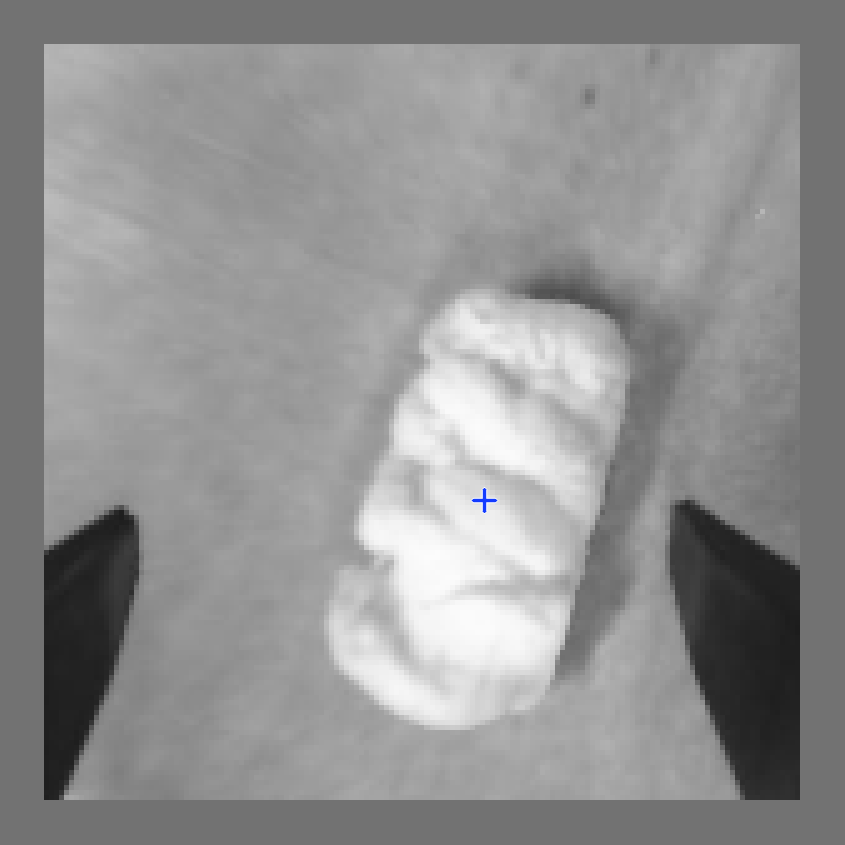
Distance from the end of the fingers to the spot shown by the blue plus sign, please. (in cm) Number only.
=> 9.9
